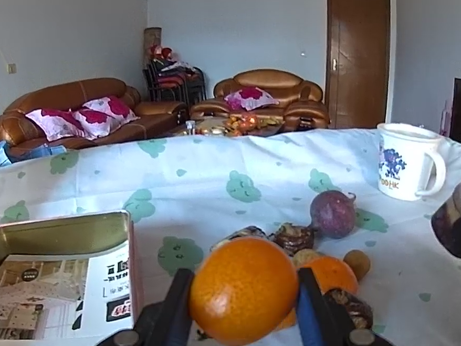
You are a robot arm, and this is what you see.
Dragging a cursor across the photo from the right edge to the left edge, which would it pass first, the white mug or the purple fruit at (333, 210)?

the white mug

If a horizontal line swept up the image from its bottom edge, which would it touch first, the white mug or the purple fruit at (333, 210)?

the purple fruit

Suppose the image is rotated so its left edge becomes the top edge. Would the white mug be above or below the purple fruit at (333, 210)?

below

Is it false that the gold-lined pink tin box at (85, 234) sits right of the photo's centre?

yes

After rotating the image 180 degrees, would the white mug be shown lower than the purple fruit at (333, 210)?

yes

